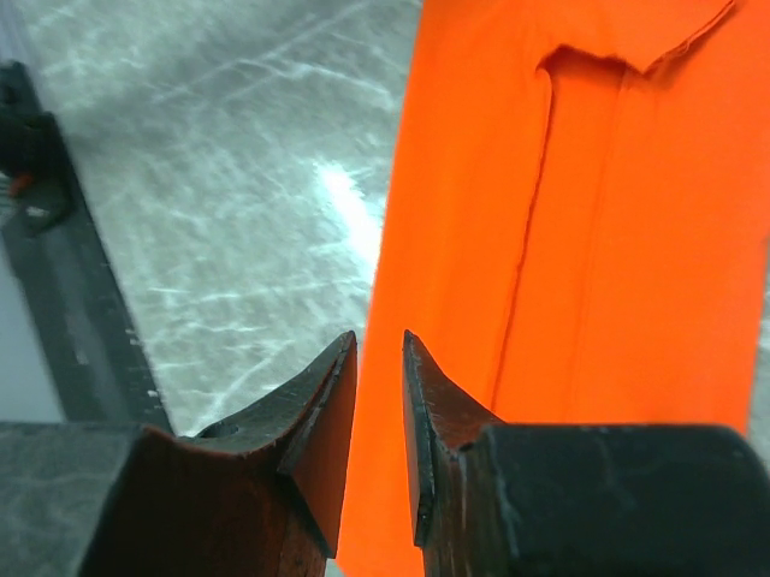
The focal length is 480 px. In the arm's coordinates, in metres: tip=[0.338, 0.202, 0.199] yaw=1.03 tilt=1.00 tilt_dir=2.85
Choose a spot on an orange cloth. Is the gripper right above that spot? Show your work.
Orange cloth: pixel (573, 257)
Spot straight below the gripper: (488, 333)
Error right in the image ~ 0.055 m
Error up in the image ~ 0.048 m
Image right, in the arm's axes = (cos(yaw), sin(yaw)) = (cos(1.03), sin(1.03)) = (0.515, 0.857)
Image up, in the arm's axes = (-sin(yaw), cos(yaw)) = (-0.857, 0.515)
Move = error right * image right + error up * image up = 0.055 * (0.515, 0.857) + 0.048 * (-0.857, 0.515) = (-0.013, 0.072) m
Goal = tip + move = (0.338, 0.202) + (-0.013, 0.072) = (0.325, 0.274) m
Length of the move = sqrt((-0.013)**2 + 0.072**2) = 0.073 m
Lined up (within 0.02 m)? 0.073 >= 0.02, so no
